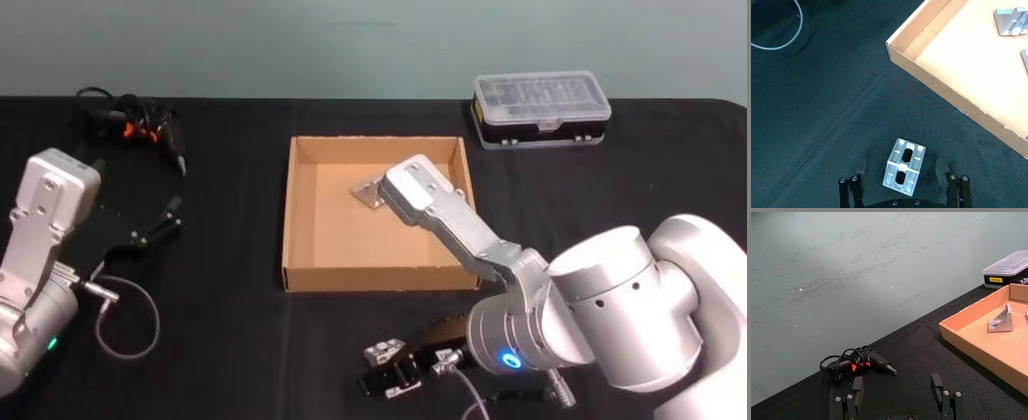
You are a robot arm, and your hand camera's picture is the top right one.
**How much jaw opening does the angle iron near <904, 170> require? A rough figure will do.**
3 centimetres

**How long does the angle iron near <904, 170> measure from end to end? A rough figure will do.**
5 centimetres

